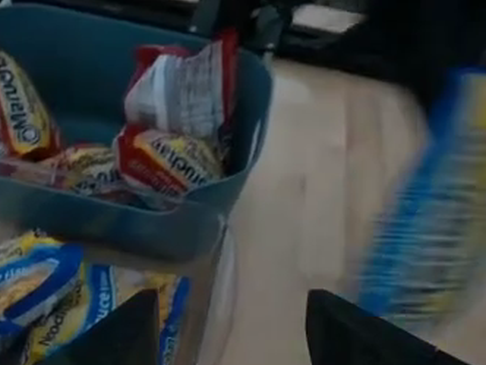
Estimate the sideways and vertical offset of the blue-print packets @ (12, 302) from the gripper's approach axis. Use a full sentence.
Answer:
It's 4.6 inches to the left and 2.9 inches down in the gripper's frame.
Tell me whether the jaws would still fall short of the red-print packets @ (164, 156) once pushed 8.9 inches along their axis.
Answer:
yes
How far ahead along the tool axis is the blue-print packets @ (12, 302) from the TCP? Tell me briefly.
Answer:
Around 5.6 inches to go.
